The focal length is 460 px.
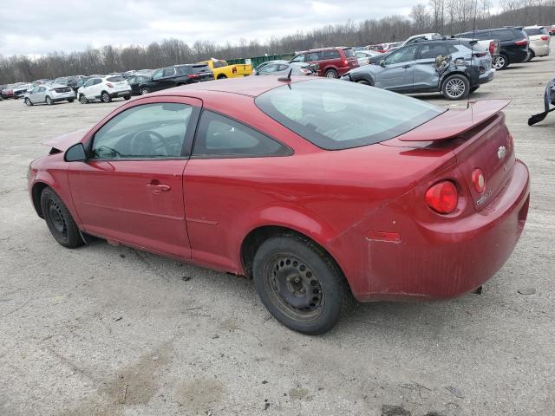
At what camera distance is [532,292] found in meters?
3.13

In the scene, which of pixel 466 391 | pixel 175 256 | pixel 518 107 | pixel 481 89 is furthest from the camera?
pixel 481 89

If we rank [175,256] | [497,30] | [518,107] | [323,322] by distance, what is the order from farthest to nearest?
1. [497,30]
2. [518,107]
3. [175,256]
4. [323,322]

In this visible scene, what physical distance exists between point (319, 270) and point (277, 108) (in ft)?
3.57

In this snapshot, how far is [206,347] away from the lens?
2.94m

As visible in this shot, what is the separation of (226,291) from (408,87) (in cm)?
1114

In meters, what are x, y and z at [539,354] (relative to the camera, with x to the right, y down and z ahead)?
(1.45, 0.81, 2.55)

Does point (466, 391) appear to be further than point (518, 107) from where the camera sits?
No

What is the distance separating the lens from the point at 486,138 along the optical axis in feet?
8.59

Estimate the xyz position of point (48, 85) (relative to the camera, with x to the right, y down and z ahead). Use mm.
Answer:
(-16377, -8761, 32844)

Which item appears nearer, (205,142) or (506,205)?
(506,205)

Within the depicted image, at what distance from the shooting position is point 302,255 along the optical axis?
2.71 metres

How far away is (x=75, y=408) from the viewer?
2529 millimetres

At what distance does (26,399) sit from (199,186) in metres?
1.60

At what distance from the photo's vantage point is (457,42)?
1252cm

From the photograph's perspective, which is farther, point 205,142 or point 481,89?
point 481,89

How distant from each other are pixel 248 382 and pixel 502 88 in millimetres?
13980

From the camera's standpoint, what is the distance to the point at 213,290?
144 inches

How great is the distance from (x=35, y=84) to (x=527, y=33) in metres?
49.7

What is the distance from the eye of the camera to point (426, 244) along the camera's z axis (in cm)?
228

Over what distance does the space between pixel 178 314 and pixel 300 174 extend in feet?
4.90

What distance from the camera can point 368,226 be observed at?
240 centimetres

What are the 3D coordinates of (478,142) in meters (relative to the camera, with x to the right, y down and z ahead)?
(1.10, -0.36, 2.53)
